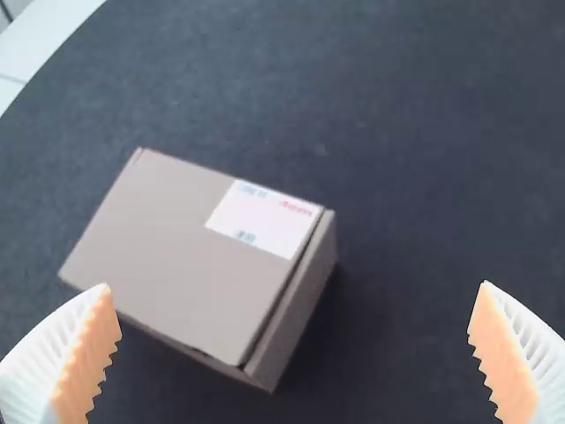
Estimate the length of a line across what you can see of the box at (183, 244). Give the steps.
Real span ~ 18.7 cm
Endpoints: (102, 204), (313, 309)
Span in the image = sqrt((313 - 102)**2 + (309 - 204)**2) = 236 px
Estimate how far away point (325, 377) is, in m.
0.370
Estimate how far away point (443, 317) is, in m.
0.380
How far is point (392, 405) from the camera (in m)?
0.351
